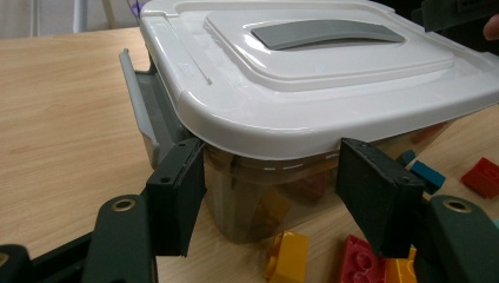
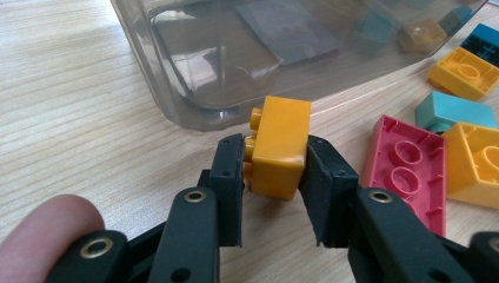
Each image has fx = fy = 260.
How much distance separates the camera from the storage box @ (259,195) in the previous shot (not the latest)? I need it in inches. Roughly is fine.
6 inches
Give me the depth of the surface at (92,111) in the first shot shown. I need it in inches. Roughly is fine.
11 inches
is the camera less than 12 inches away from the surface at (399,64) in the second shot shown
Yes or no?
yes
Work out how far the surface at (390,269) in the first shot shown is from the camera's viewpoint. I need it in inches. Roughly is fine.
8 inches
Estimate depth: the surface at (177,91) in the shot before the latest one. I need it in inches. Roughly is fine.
4 inches
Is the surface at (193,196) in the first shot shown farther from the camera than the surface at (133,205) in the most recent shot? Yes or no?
no
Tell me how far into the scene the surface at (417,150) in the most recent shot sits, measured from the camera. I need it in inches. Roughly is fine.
5 inches
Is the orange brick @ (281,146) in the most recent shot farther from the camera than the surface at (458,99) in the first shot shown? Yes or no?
no
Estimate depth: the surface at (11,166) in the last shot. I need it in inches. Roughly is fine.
4 inches
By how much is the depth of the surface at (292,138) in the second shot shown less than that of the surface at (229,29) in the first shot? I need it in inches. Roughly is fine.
3 inches
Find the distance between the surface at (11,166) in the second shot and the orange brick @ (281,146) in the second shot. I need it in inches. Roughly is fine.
5 inches
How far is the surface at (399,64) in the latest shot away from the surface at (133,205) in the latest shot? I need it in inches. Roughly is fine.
7 inches
